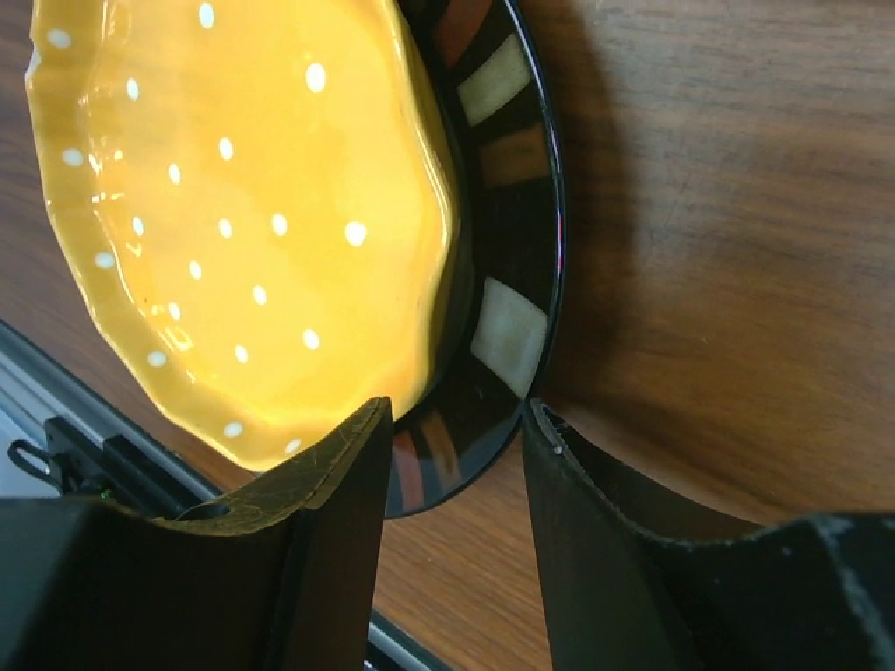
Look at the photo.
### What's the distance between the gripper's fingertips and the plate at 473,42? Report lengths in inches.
3.7

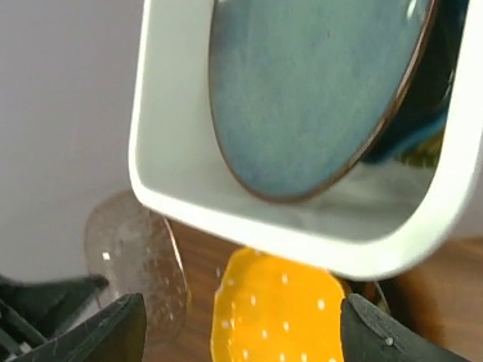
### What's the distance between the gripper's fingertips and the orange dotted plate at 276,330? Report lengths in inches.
11.8

